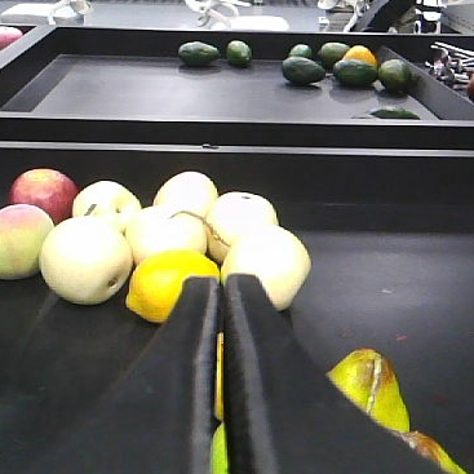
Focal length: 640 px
Input: how much do we translate the arm in the plane perpendicular to the gripper's axis to target the yellow-green pear at (363, 376)
A: 9.5 centimetres left; 20.3 centimetres down
B: 9.5 centimetres right; 20.3 centimetres down
C: 9.5 centimetres right; 20.3 centimetres up
D: 9.5 centimetres left; 20.3 centimetres up
Output: B
Input: How far forward along the gripper's axis does the yellow-green pear at (363, 376) sit relative to the gripper's fingertips?
A: 11.2 centimetres
B: 5.5 centimetres
C: 23.1 centimetres
D: 47.4 centimetres
Output: C
